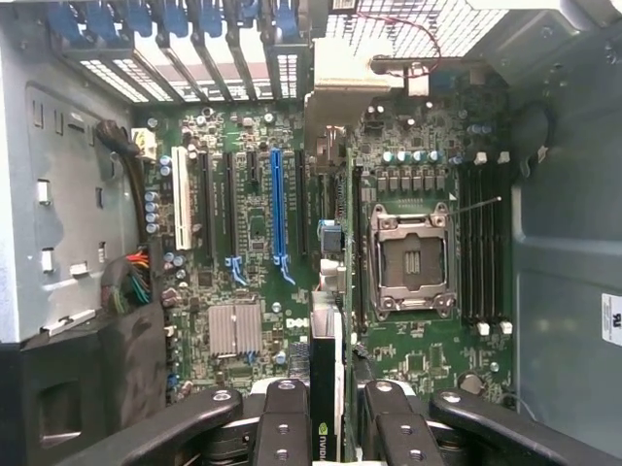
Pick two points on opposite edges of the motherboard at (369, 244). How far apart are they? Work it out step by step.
True size ~ 30.3 cm
Endpoints: (164, 255), (509, 238)
Size in pixels = sqrt((509 - 164)**2 + (255 - 238)**2) = 345 px
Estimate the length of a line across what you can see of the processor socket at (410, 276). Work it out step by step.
True size ~ 8.4 cm
Endpoints: (409, 215), (412, 310)
Size in pixels = sqrt((412 - 409)**2 + (310 - 215)**2) = 95 px
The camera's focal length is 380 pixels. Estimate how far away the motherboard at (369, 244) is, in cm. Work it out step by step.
Distance = focal length * true size / size in pixels = 380 * 30.3 / 345 = 33.4 cm
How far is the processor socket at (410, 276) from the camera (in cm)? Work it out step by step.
Distance = focal length * true size / size in pixels = 380 * 8.4 / 95 = 33.6 cm
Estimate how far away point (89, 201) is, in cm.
25.9
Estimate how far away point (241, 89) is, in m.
0.302
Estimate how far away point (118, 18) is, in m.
0.215
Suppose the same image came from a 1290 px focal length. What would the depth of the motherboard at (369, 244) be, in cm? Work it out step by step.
Distance = focal length * true size / size in pixels = 1290 * 30.3 / 345 = 113.3 cm
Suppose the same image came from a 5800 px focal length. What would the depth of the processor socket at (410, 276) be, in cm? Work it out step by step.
Distance = focal length * true size / size in pixels = 5800 * 8.4 / 95 = 512.8 cm
